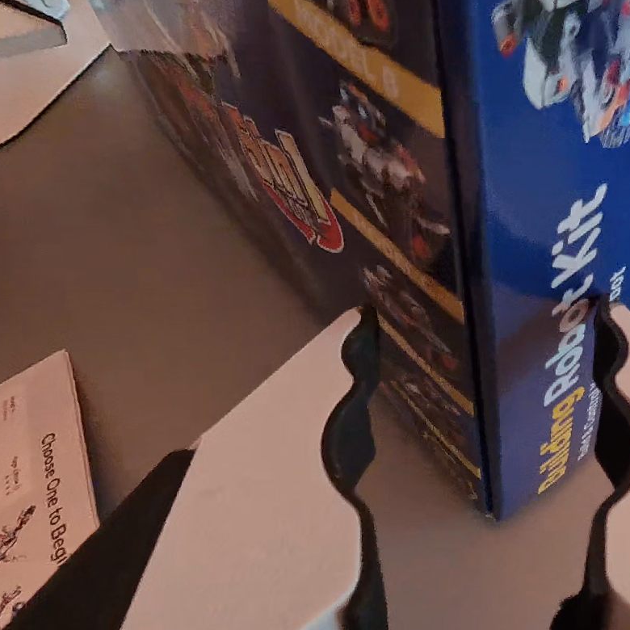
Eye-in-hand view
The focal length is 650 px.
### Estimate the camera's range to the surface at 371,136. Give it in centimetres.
12 centimetres or so.

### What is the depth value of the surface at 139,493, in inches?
Looks like 4 inches.

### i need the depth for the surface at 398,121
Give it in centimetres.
About 11 centimetres.

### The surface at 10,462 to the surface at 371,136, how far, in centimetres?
24 centimetres or so.

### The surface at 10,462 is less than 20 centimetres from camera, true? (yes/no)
No.

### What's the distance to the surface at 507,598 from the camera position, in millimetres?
Close to 215 millimetres.

